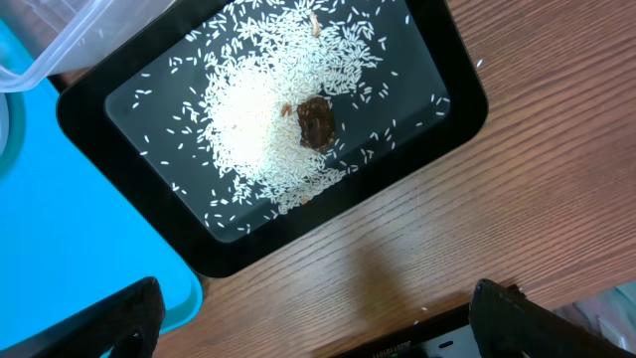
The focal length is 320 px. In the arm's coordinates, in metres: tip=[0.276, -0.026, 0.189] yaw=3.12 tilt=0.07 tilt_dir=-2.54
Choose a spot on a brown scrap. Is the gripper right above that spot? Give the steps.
Brown scrap: pixel (317, 121)
Going straight down, the gripper lands at: (303, 137)
Error right in the picture ~ 0.011 m
Error up in the picture ~ 0.014 m
Picture right, in the arm's axes = (cos(yaw), sin(yaw)) = (cos(3.12), sin(3.12)) = (-1.000, 0.022)
Picture up, in the arm's axes = (-sin(yaw), cos(yaw)) = (-0.022, -1.000)
Move = error right * picture right + error up * picture up = 0.011 * (-1.000, 0.022) + 0.014 * (-0.022, -1.000) = (-0.011, -0.014) m
Goal = tip + move = (0.276, -0.026) + (-0.011, -0.014) = (0.265, -0.040) m
Length of the move = sqrt((-0.011)**2 + (-0.014)**2) = 0.018 m
Lined up (within 0.02 m)? 0.018 < 0.02, so yes
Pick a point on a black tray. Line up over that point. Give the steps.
Black tray: pixel (118, 99)
Going straight down, the gripper lands at: (303, 137)
Error right in the picture ~ -0.150 m
Error up in the picture ~ 0.028 m
Picture right, in the arm's axes = (cos(yaw), sin(yaw)) = (cos(3.12), sin(3.12)) = (-1.000, 0.022)
Picture up, in the arm's axes = (-sin(yaw), cos(yaw)) = (-0.022, -1.000)
Move = error right * picture right + error up * picture up = -0.150 * (-1.000, 0.022) + 0.028 * (-0.022, -1.000) = (0.149, -0.031) m
Goal = tip + move = (0.276, -0.026) + (0.149, -0.031) = (0.425, -0.057) m
Length of the move = sqrt(0.149**2 + (-0.031)**2) = 0.152 m
Already lined up (within 0.02 m)? 0.152 >= 0.02, so no
